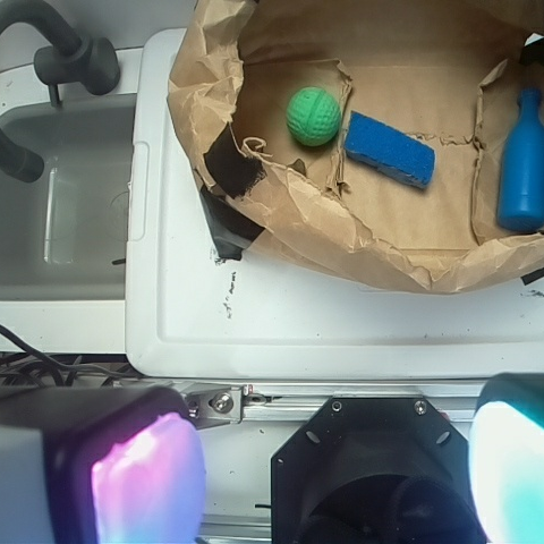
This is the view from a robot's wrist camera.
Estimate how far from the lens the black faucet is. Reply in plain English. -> That's 28.0 cm.
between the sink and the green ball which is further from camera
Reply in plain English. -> The sink is the more distant one.
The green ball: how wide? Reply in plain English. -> I'd say 3.9 cm.
